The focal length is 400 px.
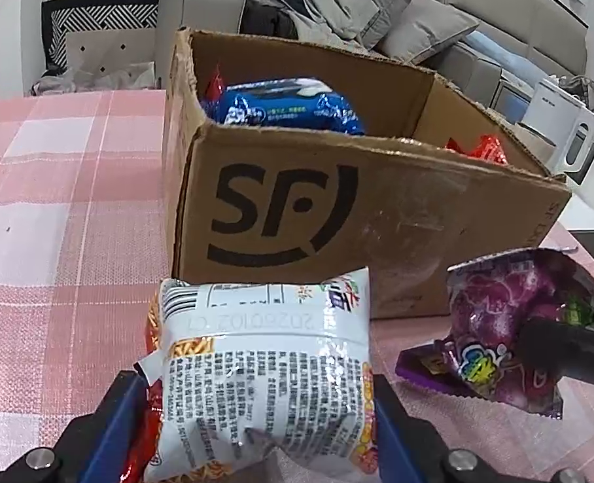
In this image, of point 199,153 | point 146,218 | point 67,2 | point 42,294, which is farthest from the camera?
point 67,2

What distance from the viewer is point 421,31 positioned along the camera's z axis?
197.2 centimetres

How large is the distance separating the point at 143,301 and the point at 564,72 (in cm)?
456.9

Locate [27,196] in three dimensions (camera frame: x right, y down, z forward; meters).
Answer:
(-0.228, -0.044, 0.289)

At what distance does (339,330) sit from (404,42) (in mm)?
2277

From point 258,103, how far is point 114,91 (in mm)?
394

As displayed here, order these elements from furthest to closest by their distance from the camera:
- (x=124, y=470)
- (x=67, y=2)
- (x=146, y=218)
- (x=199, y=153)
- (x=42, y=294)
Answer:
(x=67, y=2), (x=146, y=218), (x=42, y=294), (x=199, y=153), (x=124, y=470)

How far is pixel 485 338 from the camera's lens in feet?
0.571

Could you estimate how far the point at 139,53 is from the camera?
2140mm

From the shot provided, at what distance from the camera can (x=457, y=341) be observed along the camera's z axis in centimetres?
18.3

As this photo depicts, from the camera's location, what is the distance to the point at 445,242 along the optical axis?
9.07 inches

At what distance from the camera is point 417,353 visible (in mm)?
220

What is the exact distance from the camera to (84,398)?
6.91 inches

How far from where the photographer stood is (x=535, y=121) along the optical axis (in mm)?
1078

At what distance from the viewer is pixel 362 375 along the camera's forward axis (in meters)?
0.100

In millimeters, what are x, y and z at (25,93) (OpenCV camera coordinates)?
(-1263, -747, 1518)

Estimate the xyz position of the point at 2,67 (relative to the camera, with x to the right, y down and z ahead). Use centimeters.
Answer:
(-128.2, -82.4, 133.0)

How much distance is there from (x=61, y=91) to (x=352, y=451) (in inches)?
88.07

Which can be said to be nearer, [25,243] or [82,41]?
[25,243]

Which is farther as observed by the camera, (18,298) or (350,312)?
(18,298)

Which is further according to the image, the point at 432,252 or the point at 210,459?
the point at 432,252

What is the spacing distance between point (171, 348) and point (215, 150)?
0.087 meters

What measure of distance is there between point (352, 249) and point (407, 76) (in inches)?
9.26
